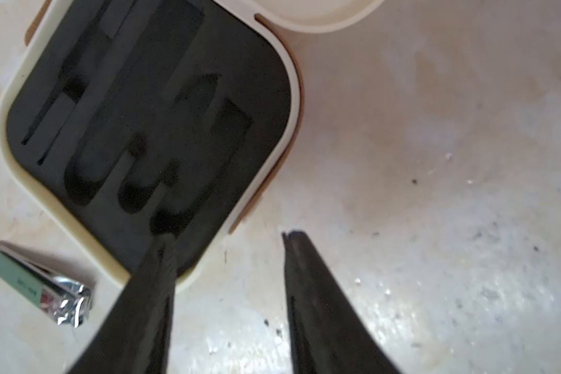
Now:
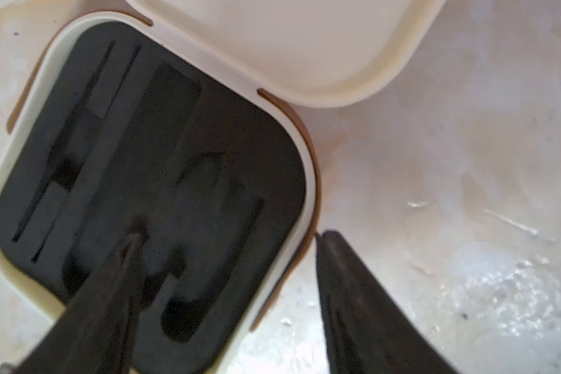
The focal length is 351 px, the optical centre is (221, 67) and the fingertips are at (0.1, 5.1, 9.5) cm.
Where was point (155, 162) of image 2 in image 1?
[156, 82]
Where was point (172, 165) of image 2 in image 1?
[172, 85]
